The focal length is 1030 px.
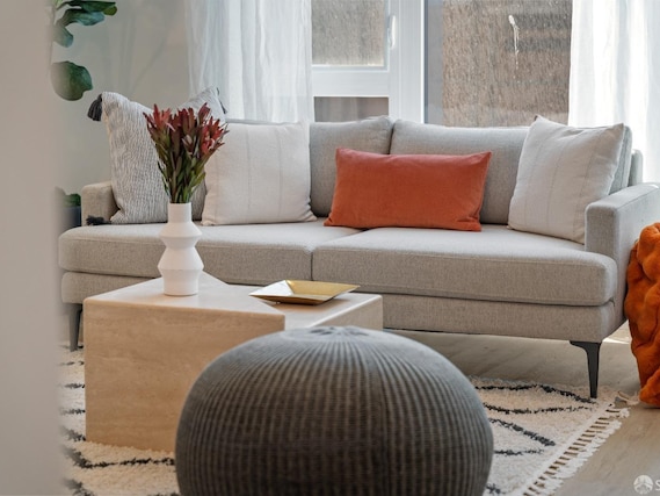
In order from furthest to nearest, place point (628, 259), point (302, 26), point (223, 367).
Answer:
1. point (302, 26)
2. point (628, 259)
3. point (223, 367)

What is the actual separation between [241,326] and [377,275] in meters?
1.03

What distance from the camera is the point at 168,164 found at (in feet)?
9.02

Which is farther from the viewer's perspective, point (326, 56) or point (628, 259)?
point (326, 56)

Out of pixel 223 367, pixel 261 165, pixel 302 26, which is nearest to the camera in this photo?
pixel 223 367

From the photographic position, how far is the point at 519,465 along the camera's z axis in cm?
261

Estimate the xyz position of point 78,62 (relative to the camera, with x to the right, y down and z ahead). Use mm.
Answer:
(-1313, -969, 5366)

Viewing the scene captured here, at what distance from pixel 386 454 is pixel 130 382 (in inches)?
45.3

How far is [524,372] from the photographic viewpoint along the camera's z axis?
11.7 ft

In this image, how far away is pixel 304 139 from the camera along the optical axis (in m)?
4.22

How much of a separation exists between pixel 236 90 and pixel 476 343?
71.8 inches

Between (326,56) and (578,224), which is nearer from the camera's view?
(578,224)

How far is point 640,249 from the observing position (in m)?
3.40

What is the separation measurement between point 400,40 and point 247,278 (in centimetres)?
174

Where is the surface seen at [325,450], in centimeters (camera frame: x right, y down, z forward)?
(-1, 34, 171)

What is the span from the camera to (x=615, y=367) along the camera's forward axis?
3.66m

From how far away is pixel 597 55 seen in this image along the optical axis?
14.0ft

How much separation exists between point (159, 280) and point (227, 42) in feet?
7.29

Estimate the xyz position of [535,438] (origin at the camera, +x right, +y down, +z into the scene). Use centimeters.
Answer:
(57, 52, 282)

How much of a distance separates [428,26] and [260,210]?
1365mm

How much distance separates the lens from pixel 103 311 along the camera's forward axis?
2.71 meters

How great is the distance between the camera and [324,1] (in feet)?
16.3

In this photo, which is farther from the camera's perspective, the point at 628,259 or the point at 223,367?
the point at 628,259
